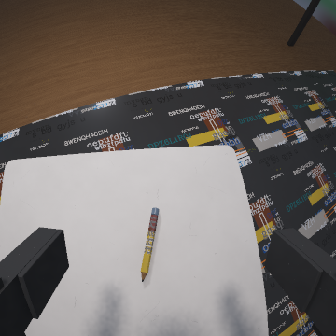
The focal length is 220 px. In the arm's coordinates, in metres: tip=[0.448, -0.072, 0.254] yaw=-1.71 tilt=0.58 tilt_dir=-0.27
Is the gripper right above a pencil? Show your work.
Pencil: at (149, 243)
Spot straight below the gripper: (146, 257)
Error right in the image ~ 0.003 m
Error up in the image ~ 0.019 m
Image right, in the arm's axes = (cos(yaw), sin(yaw)) = (cos(-1.71), sin(-1.71)) = (-0.139, -0.990)
Image up, in the arm's axes = (-sin(yaw), cos(yaw)) = (0.990, -0.139)
Move = error right * image right + error up * image up = 0.003 * (-0.139, -0.990) + 0.019 * (0.990, -0.139) = (0.018, -0.006) m
Goal = tip + move = (0.448, -0.072) + (0.018, -0.006) = (0.466, -0.078) m
Distance to move = sqrt(0.018**2 + (-0.006)**2) = 0.019 m
Lined up (within 0.02 m)? 0.019 < 0.02, so yes
